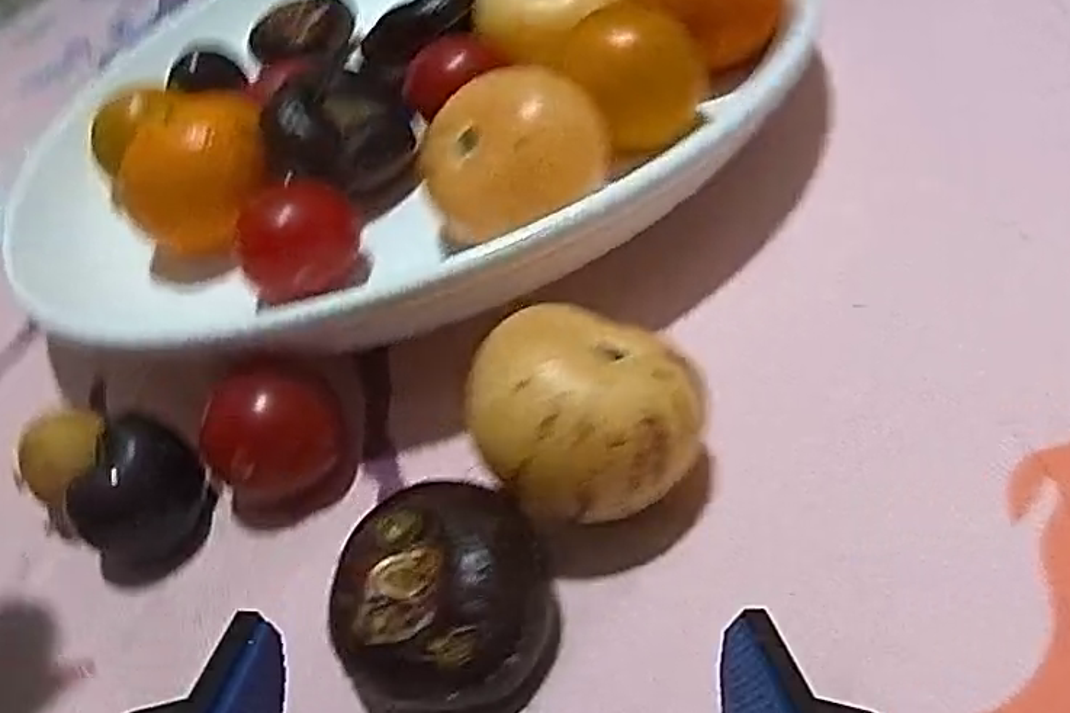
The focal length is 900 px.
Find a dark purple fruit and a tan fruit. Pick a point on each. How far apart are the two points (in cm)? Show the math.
Dark purple fruit: at (318, 25), depth ≈ 29.5 cm
Tan fruit: at (584, 411), depth ≈ 13.8 cm
Difference across the image ≈ 15.8 cm
Depth difference = 29.5 − 13.8 = 15.7 cm
Distance = √(difference across the image² + depth difference²) = √(15.8² + 15.7²) = 22.3 cm
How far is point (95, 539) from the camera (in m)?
0.175
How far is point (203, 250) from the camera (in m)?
0.233
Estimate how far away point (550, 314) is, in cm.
15.1
